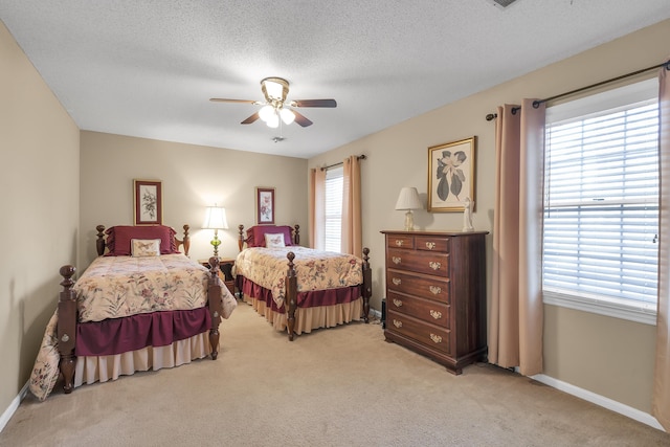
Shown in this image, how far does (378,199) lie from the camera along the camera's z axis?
4363 mm

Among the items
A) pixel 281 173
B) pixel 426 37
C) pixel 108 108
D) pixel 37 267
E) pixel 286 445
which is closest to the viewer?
pixel 286 445

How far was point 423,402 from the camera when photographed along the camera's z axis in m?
2.24

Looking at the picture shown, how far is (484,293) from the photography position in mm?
2959

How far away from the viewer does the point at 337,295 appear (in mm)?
3809

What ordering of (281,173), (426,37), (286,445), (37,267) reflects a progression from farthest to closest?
(281,173) > (37,267) > (426,37) > (286,445)

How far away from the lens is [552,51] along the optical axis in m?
2.34

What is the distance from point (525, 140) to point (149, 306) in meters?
3.37

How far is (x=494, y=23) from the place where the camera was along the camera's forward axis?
2.00m

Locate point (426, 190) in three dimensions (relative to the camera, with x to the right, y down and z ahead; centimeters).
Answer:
(106, -39, 363)

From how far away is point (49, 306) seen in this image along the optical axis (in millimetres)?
2893

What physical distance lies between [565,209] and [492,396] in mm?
1525

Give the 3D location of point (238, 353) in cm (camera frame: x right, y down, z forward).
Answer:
(-95, 127, 307)

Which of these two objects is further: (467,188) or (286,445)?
(467,188)

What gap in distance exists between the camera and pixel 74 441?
1.84 metres

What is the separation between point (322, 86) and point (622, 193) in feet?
8.08

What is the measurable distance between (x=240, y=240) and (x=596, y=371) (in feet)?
15.8

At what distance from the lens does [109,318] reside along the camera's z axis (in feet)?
8.21

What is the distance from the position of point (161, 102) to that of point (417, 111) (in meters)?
2.78

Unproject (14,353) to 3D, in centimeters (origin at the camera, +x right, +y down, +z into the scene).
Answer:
(-220, 89, 216)

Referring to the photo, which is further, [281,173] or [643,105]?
[281,173]

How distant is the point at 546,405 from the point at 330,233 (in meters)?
3.86

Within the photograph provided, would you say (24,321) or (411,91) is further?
(411,91)
